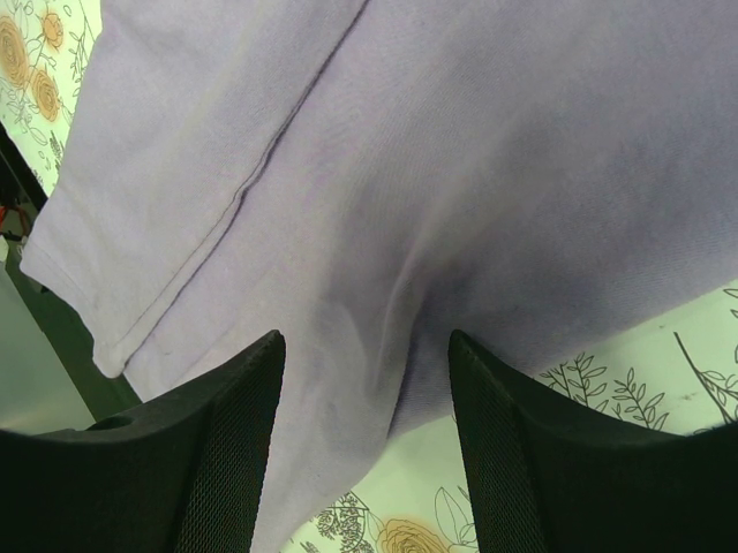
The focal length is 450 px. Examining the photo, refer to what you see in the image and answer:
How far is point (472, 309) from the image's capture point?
0.15 metres

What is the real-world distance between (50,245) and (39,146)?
0.206 feet

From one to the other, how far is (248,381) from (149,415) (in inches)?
1.10

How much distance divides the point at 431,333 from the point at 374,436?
55mm

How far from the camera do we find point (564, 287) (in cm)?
12.8

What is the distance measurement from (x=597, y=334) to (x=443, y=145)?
71mm

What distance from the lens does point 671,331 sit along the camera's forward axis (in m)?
0.12

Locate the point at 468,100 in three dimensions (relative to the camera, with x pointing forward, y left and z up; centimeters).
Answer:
(12.9, -2.8, 5.2)

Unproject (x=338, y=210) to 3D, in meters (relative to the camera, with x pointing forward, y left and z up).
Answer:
(0.166, 0.011, 0.026)

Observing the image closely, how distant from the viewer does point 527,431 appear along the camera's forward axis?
0.07m

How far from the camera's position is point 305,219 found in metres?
0.18

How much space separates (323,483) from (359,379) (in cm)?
6.3

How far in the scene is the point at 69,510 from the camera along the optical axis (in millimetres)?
49

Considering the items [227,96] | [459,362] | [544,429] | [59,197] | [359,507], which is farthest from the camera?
[59,197]

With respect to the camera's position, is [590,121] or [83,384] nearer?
[590,121]

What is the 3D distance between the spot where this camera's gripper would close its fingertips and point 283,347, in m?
0.03

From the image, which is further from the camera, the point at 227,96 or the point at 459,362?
the point at 227,96

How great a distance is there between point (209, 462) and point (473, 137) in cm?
10.7

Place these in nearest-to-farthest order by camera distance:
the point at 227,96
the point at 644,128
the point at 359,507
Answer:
the point at 644,128 < the point at 227,96 < the point at 359,507

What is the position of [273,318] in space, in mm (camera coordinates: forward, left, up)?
(202, 43, -17)

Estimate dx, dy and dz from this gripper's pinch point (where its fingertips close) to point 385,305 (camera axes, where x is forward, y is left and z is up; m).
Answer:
(0.016, -0.007, 0.010)

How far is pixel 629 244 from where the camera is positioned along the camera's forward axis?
0.382 ft

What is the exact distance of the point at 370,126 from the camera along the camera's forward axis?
0.15 meters

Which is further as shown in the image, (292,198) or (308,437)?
(308,437)

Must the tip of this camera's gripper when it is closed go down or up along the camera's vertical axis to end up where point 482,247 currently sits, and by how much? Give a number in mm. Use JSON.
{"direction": "up", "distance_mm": 30}

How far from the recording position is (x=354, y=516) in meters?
0.21

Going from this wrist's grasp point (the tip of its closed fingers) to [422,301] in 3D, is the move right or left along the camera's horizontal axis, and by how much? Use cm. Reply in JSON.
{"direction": "right", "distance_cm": 2.0}
